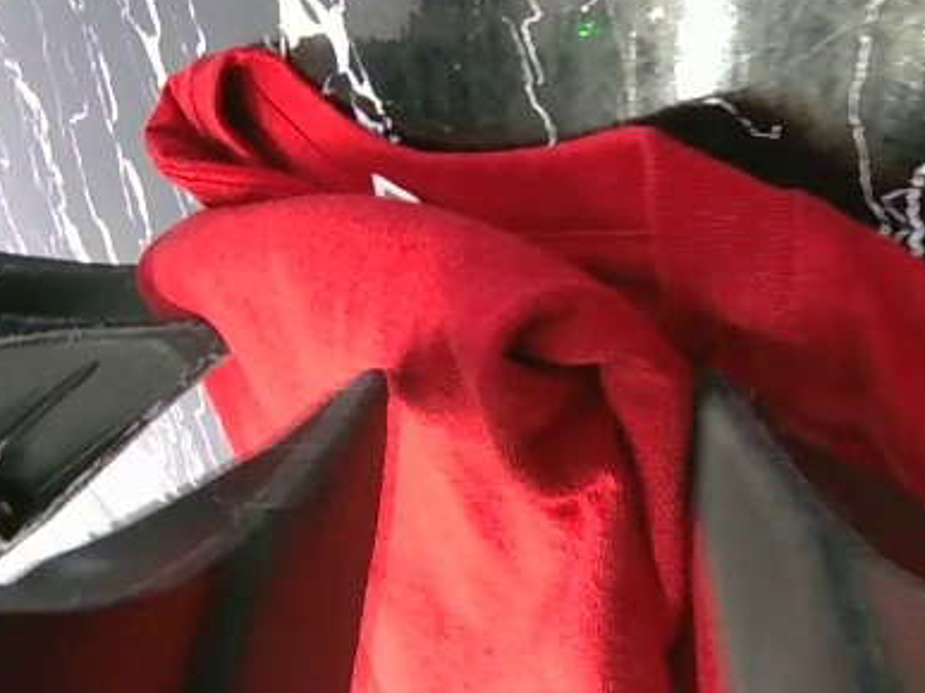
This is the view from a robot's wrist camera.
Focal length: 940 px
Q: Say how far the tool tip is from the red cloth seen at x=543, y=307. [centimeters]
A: 2
